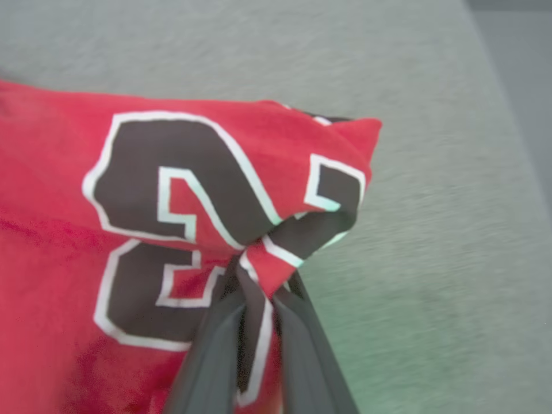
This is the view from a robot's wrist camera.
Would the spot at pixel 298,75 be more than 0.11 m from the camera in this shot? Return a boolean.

True

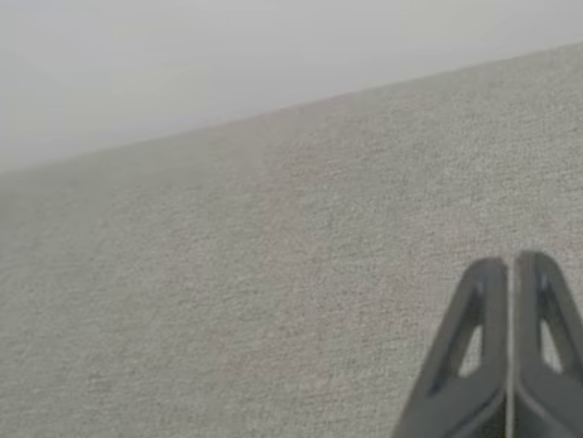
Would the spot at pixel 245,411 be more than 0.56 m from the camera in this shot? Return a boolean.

False

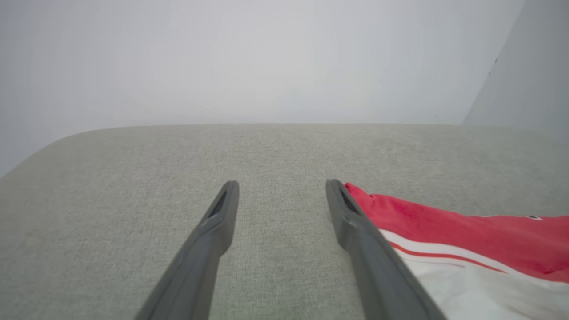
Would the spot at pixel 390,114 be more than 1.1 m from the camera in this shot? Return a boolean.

False

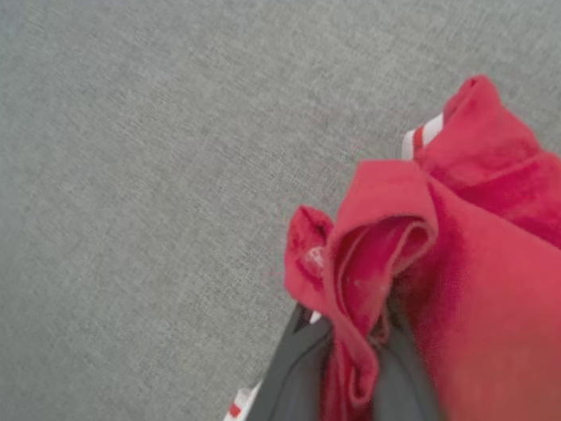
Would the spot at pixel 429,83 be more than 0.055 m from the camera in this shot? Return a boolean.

True

